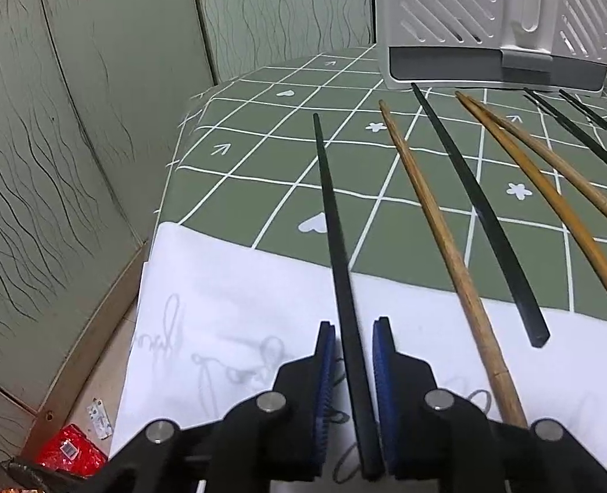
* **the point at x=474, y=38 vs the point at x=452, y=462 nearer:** point at x=452, y=462
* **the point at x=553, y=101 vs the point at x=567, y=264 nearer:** point at x=567, y=264
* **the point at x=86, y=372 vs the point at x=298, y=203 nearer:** point at x=298, y=203
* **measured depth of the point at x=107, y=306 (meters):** 0.69
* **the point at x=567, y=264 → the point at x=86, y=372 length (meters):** 0.83
